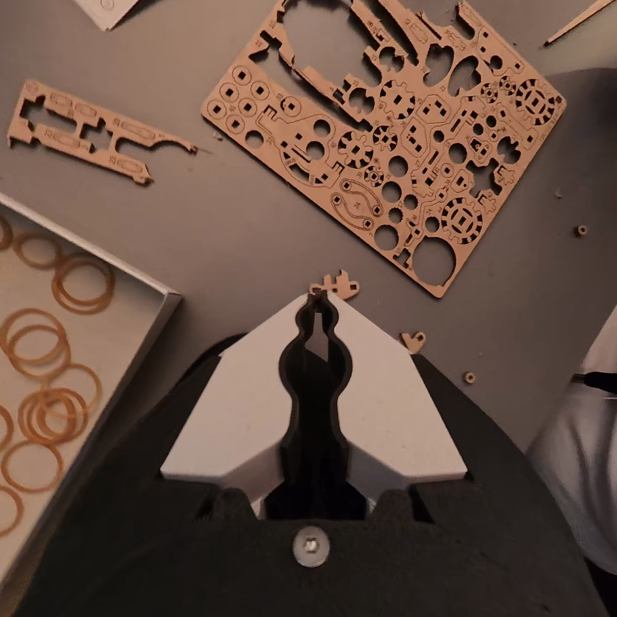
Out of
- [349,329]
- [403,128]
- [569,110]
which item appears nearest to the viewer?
[349,329]

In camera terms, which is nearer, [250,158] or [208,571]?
[208,571]

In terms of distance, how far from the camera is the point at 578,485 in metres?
0.255

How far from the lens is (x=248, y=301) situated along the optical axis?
0.623 feet

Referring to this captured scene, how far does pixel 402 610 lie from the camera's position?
4.1 cm

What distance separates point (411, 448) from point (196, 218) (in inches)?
6.59

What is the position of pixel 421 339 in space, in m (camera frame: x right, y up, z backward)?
(0.074, -0.021, -0.206)

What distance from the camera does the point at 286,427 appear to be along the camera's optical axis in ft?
0.239

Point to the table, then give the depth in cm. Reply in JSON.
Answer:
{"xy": [228, 224], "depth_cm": 18.9}

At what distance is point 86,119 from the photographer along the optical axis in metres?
0.174

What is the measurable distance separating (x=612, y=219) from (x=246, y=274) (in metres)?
0.269

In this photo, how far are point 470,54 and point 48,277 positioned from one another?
28.4cm

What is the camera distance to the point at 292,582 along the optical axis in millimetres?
44

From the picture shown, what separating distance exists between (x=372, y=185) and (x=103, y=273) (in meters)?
0.161

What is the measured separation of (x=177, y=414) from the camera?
77 millimetres

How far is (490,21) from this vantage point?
217mm

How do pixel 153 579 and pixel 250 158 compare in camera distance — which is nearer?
pixel 153 579

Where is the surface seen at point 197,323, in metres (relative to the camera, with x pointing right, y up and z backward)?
(-0.063, -0.009, -0.185)

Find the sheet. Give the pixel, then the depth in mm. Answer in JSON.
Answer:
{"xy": [385, 129], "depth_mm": 203}
